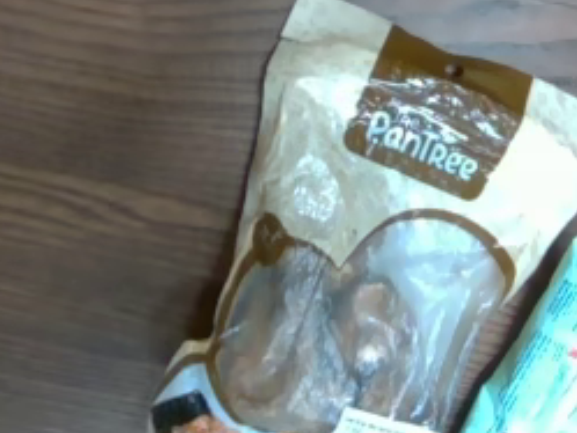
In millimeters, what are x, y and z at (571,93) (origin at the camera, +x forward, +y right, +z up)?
(345, 134, 58)

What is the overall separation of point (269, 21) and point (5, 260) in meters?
0.163

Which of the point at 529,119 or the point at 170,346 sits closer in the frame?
the point at 529,119

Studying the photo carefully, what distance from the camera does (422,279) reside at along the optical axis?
33.8 cm

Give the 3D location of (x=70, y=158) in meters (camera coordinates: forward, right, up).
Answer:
(0.347, -0.098, 0.027)

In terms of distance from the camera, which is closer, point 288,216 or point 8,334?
point 288,216

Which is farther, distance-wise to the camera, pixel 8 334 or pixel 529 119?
pixel 8 334

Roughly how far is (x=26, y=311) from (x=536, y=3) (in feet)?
0.906

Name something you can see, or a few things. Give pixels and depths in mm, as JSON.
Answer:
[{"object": "brown snack bag", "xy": [388, 274], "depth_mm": 335}]

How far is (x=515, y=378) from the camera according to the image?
340 mm

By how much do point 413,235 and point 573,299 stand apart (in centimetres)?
7.7

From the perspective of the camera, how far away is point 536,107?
0.332 metres

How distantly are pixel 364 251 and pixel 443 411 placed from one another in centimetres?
8.2

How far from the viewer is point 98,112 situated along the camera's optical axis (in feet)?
1.130

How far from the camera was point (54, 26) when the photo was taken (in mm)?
339

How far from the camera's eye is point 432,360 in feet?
1.106

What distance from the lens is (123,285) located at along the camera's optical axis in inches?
14.01

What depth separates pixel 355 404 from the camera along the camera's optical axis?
12.77 inches
